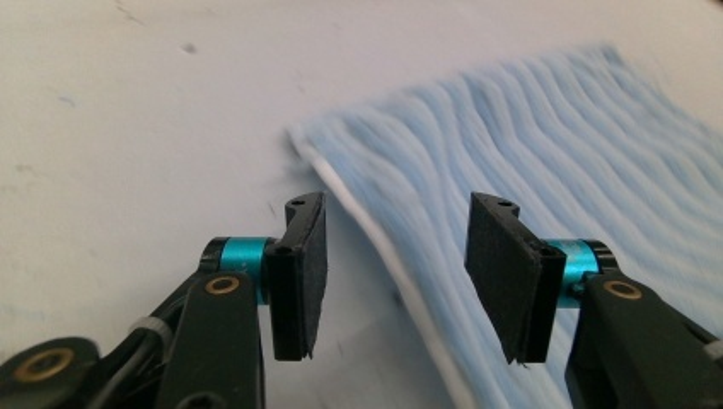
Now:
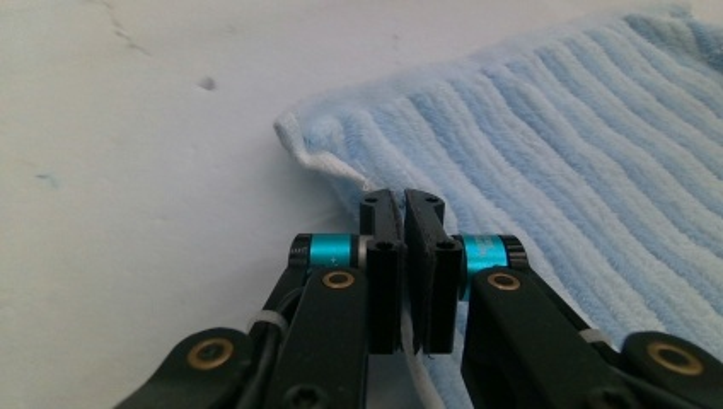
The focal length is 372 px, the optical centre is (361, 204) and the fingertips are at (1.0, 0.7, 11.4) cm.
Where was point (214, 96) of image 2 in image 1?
[194, 58]
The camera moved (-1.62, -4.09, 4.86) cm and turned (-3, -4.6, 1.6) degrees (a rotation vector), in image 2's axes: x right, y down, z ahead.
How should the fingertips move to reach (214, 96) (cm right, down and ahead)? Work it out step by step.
In image 1: (194, 58)
Lens distortion: small
Without the rotation = (194, 58) rotated by (3, 4.6, -1.6) degrees = (221, 45)
Disparity in y = 45 − 96 = -51 px
Pixels from centre = 45 − 204 = -159 px
Depth = (focal length × move down − pixels from centre × move ahead) / disparity = (372 × (-4.09) − (-159) × 4.86) / (-51) = (-1521.48 − (-772.74)) / (-51) = -748.74 / (-51) = 14.7 cm
Right of the camera = (x − centre x) × depth / focal length = (214 − 361) × 14.7 / 372 = -5.8 cm
Down from the camera = (y − centre y) × depth / focal length = (96 − 204) × 14.7 / 372 = -4.3 cm
From the fingertips = (right, down, depth) − fingertips = (-5.8, -4.3, 14.7) − (1.0, 0.7, 11.4) = (-6.8, -5.0, 3.3) cm
Would closing now pinch that exact spot? no
